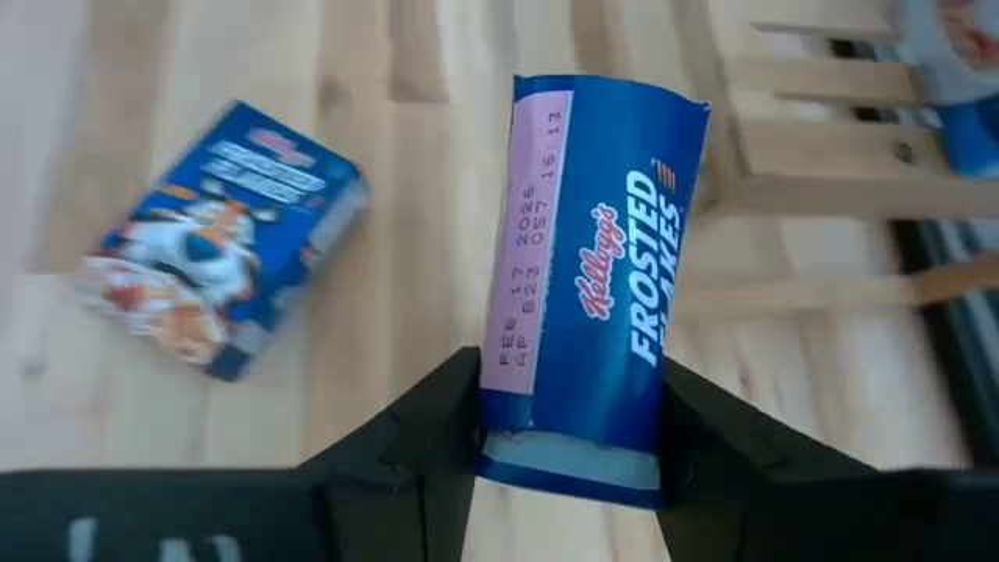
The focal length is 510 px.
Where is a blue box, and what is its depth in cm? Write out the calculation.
Pixel: (195, 272)
Edge pixels: (148, 338), (295, 132)
Span in the image = sqrt((295 - 148)**2 + (338 - 132)**2) = 253 px
Actual span ~ 11.7 cm
Depth = focal length * actual span / span in the image = 510 * 11.7 / 253 = 23.6 cm
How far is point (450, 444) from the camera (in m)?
0.075
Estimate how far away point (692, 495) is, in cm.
7.9
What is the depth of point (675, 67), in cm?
37.5
